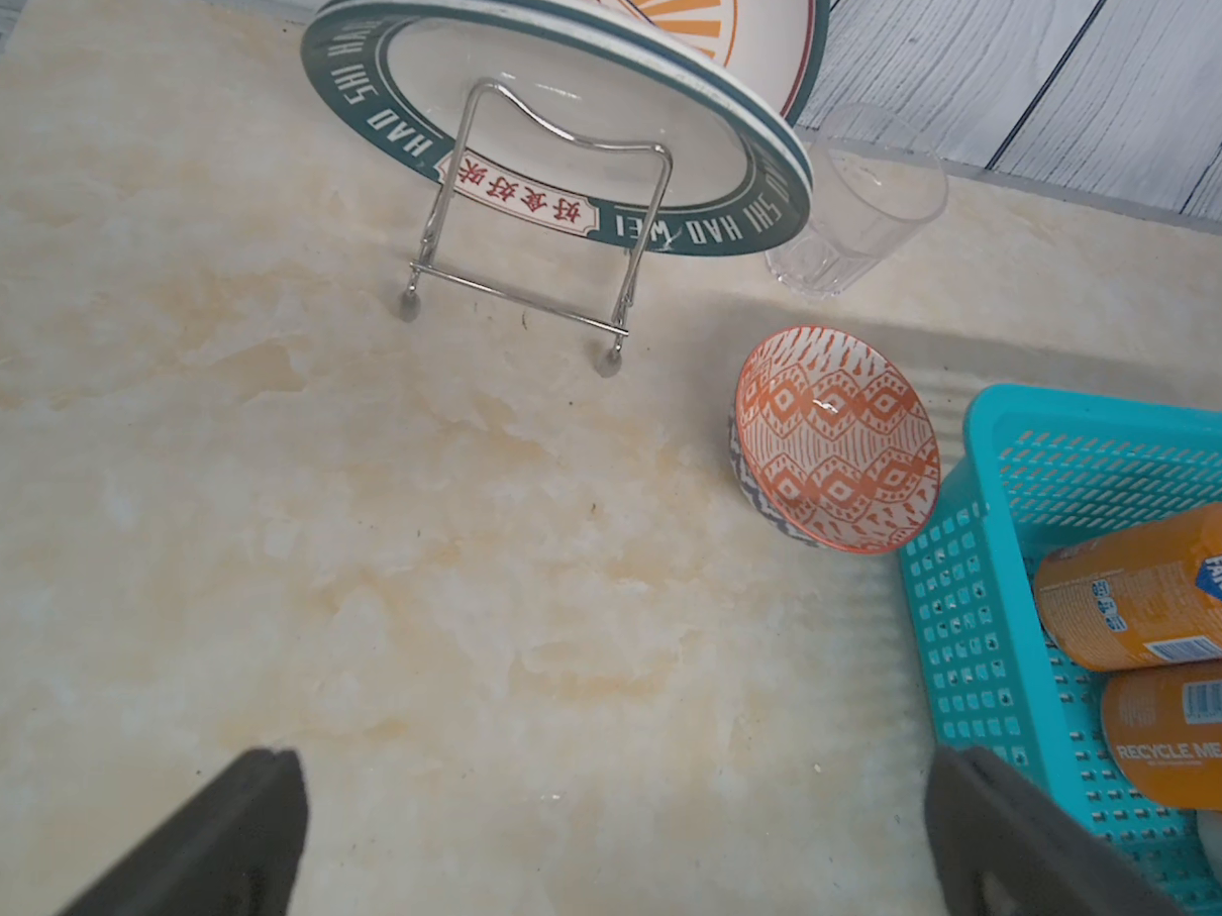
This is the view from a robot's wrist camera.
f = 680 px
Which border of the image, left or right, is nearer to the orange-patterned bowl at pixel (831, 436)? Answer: right
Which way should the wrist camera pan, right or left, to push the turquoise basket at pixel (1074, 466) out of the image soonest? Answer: left
